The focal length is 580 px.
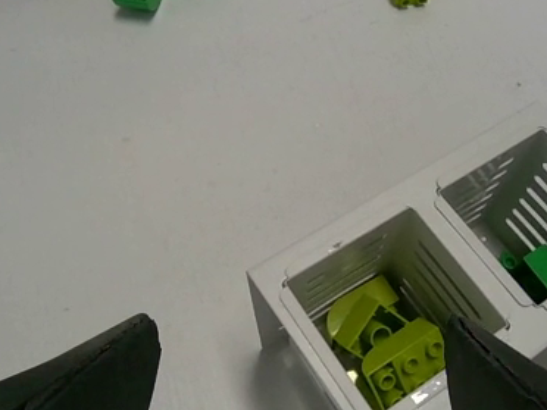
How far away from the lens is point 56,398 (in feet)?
0.309

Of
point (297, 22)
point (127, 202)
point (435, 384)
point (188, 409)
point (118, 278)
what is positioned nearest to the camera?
point (435, 384)

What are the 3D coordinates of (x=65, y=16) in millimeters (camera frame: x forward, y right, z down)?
(548, -183, -166)

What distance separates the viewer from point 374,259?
0.314 meters

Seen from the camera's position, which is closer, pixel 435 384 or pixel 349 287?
pixel 435 384

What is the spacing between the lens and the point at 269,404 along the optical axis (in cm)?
36.2

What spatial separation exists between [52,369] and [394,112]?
16.23 inches

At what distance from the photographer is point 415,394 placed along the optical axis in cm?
23.6

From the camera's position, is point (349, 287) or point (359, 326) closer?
point (359, 326)

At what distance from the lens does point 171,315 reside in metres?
0.396

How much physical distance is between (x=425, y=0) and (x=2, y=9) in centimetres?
38.2

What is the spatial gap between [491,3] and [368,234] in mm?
366

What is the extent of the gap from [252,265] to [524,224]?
7.35 inches

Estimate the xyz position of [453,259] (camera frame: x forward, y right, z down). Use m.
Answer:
(0.267, 0.086, 0.026)

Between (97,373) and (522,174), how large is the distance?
28.9 cm

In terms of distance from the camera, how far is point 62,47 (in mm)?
529

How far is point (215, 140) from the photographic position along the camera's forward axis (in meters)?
0.471

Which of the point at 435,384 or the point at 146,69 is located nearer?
the point at 435,384

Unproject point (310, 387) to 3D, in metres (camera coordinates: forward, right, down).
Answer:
(0.365, 0.024, 0.119)

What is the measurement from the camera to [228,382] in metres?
0.370

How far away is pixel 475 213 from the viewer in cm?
36.1

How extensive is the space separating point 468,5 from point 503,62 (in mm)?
74

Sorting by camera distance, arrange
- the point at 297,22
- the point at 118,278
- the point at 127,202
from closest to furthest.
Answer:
the point at 118,278, the point at 127,202, the point at 297,22
